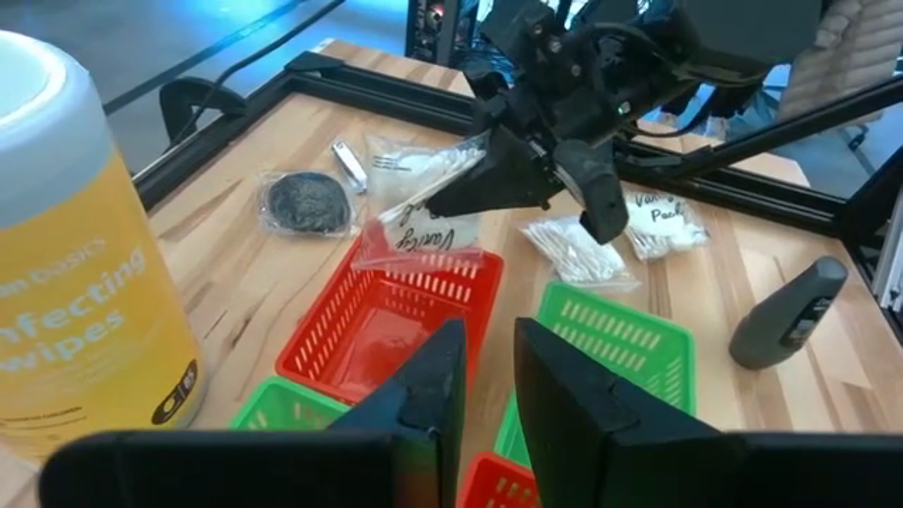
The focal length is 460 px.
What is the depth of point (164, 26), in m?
2.642
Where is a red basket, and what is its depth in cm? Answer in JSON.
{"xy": [377, 312], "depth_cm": 37.3}
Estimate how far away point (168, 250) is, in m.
0.390
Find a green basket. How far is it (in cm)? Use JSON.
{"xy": [284, 407], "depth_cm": 26.9}
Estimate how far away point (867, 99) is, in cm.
45.3
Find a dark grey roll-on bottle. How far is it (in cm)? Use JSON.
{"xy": [779, 323], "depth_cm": 35.1}
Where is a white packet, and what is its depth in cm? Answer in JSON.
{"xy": [666, 227], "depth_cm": 47.0}
